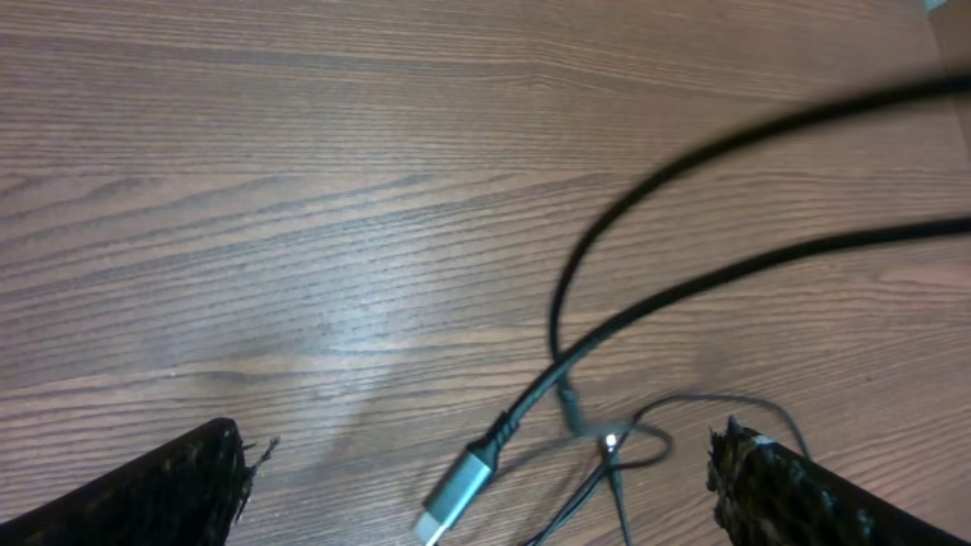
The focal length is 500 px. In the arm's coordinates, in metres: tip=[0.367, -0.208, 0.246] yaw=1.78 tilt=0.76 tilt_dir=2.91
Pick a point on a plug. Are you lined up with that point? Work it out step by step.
Plug: pixel (457, 498)
Spot straight below the gripper: (340, 399)
Offset right in the picture ~ 0.081 m
Offset up in the picture ~ -0.066 m
Picture right, in the arm's axes = (cos(yaw), sin(yaw)) = (cos(1.78), sin(1.78)) = (-0.208, 0.978)
Picture up, in the arm's axes = (-sin(yaw), cos(yaw)) = (-0.978, -0.208)
Move = offset right * picture right + offset up * picture up = 0.081 * (-0.208, 0.978) + (-0.066) * (-0.978, -0.208) = (0.048, 0.093) m
Target = tip + move = (0.367, -0.208) + (0.048, 0.093) = (0.415, -0.115) m
Length of the move = sqrt(0.048**2 + 0.093**2) = 0.105 m
Lined up (within 0.02 m)? 0.105 >= 0.02, so no
